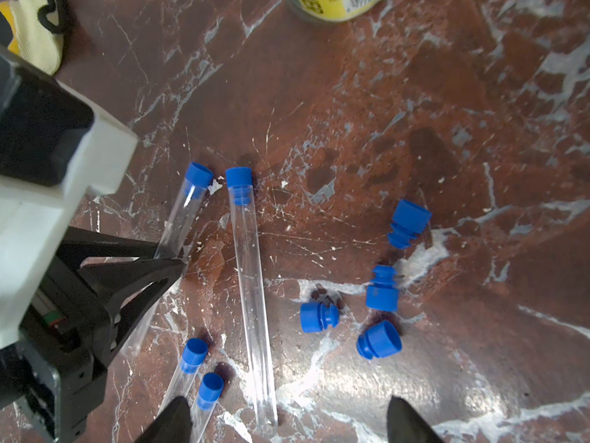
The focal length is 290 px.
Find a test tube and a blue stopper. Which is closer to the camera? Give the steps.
Test tube: at (240, 177), depth ≈ 17.3 cm
Blue stopper: at (379, 343), depth ≈ 14.6 cm
Depths: 14.6 < 17.3
Closer: blue stopper
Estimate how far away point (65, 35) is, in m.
0.245
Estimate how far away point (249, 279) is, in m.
0.187
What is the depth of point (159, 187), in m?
0.216
